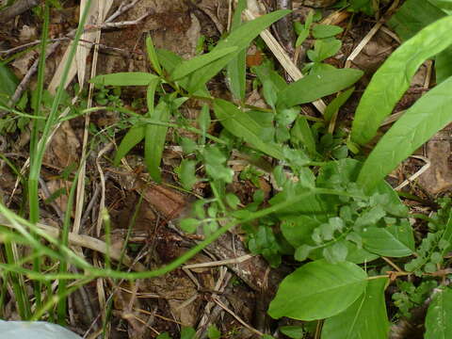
Identify whichever of the surface at (193, 273) and the broad green leaf located at (235, 41) lies farther from the camera. Reply in plain English.
Of the two, the surface at (193, 273) and the broad green leaf located at (235, 41), the farther is the surface at (193, 273).

Give the depth of the dry stick located at (283, 57) relative to the camera. Reply in plain English.
The z-distance from the camera to the dry stick located at (283, 57) is 21.4 inches.

Estimate the real-world distance between the surface at (350, 291) and the dry stick located at (283, 57). Reply in plain English.
The real-world distance between the surface at (350, 291) and the dry stick located at (283, 57) is approximately 7.6 inches.

The surface at (394, 81) is less than 35 inches from camera, true? Return a boolean.
true

